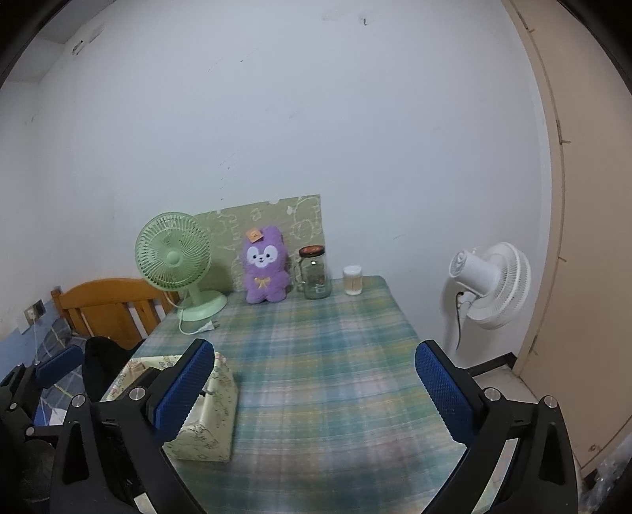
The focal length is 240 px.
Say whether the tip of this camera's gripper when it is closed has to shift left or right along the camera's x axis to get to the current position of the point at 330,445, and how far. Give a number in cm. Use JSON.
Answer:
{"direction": "right", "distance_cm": 2.3}

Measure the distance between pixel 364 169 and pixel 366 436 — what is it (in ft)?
2.220

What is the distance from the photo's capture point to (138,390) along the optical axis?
2.50 inches

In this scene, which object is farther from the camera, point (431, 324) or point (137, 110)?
point (431, 324)

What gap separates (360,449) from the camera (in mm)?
267

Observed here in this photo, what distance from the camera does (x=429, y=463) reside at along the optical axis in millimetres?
218

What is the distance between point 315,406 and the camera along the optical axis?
353 millimetres

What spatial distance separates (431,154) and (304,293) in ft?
1.993

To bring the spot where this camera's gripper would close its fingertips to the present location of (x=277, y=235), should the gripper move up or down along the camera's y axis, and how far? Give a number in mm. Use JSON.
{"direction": "up", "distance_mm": 146}

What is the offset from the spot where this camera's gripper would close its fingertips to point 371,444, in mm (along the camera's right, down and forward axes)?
(80, 202, 142)

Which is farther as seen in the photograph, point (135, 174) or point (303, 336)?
point (135, 174)

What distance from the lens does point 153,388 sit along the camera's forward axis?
0.067 meters

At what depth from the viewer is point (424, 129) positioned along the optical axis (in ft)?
2.059

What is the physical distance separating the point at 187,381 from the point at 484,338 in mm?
1277

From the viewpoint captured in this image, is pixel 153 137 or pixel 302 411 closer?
pixel 302 411

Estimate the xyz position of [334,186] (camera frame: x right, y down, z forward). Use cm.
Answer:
(6.1, -25.9, 69.7)

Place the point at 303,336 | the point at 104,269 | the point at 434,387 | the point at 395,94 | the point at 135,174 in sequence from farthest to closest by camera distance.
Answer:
the point at 104,269
the point at 135,174
the point at 395,94
the point at 303,336
the point at 434,387

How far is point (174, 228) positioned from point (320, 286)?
0.426 metres

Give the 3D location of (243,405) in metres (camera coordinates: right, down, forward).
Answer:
(-0.121, 0.229, 0.363)

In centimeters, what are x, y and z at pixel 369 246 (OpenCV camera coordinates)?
(18.0, -8.5, 76.9)

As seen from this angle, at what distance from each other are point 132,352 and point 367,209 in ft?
3.770

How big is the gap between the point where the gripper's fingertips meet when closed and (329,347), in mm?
384

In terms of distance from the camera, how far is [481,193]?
702mm

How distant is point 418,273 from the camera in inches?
31.76

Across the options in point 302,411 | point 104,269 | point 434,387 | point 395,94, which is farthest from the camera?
point 104,269

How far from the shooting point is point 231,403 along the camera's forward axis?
0.332 metres

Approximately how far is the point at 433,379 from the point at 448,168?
0.815m
